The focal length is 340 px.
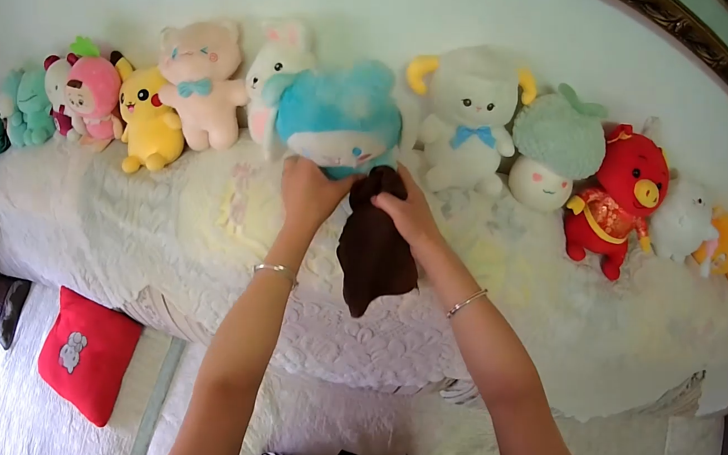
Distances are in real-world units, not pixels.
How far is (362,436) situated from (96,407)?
79.8 centimetres

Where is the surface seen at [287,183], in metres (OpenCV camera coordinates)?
(-0.103, -0.060, 0.454)

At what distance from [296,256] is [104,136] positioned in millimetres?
587

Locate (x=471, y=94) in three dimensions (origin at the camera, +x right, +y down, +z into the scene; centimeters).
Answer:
(15.6, -18.6, 44.1)

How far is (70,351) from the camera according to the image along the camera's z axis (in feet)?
2.322

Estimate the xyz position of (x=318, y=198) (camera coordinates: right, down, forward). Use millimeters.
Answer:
(-57, -37, 433)

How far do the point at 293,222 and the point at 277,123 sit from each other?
0.416ft

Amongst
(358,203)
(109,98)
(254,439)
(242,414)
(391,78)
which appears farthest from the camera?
(254,439)

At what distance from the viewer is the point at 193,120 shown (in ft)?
1.782

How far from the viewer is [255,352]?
344 millimetres

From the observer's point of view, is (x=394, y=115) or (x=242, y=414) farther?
(x=394, y=115)

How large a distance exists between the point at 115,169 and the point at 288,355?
23.13 inches

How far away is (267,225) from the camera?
1.832 ft

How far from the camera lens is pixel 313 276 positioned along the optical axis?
57.8cm

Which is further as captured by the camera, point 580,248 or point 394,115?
point 580,248

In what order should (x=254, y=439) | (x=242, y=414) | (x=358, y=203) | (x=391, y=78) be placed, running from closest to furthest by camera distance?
(x=242, y=414), (x=391, y=78), (x=358, y=203), (x=254, y=439)

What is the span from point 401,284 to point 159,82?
560mm

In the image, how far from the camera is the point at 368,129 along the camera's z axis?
0.373m

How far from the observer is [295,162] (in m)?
0.470

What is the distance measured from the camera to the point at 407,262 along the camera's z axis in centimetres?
46.9

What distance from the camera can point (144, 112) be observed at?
535 millimetres

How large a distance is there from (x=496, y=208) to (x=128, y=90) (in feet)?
2.383

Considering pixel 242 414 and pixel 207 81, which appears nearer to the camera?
pixel 242 414
